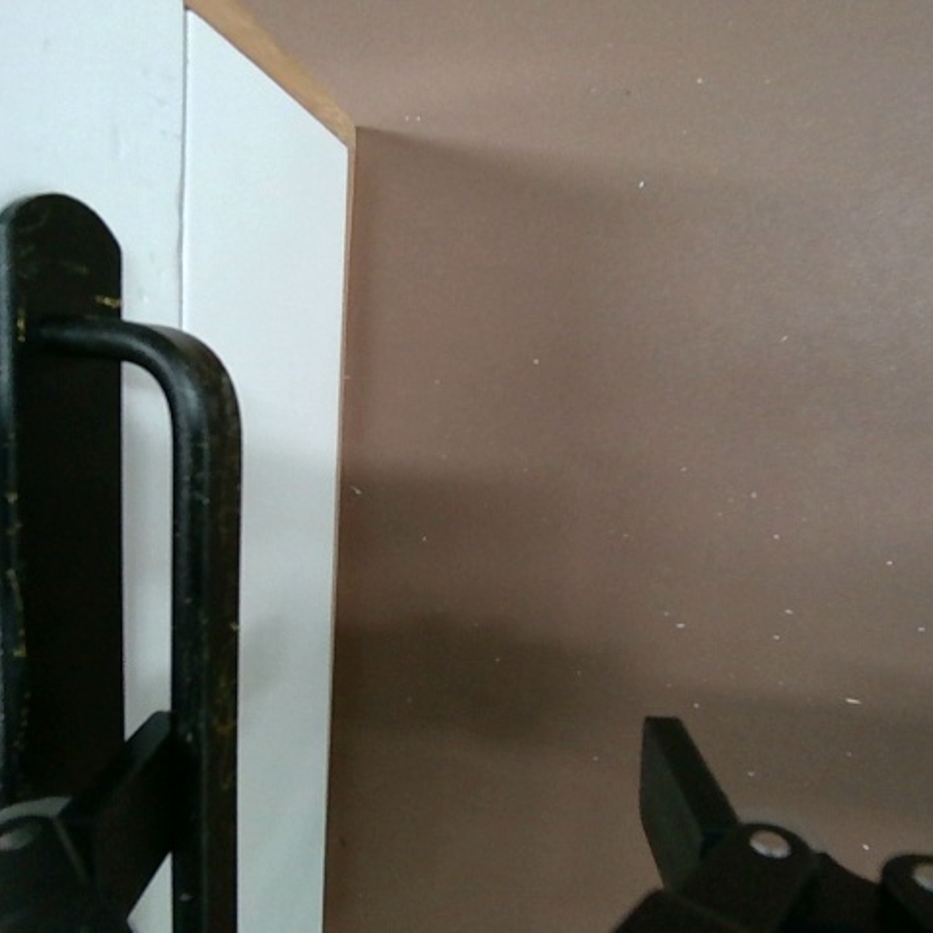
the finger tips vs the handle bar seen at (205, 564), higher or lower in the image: lower
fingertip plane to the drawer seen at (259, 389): 6.2 cm
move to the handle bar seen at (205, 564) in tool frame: 3.3 cm left, 5.1 cm up and 3.6 cm back
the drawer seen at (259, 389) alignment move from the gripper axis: 5.1 cm left and 8.2 cm up
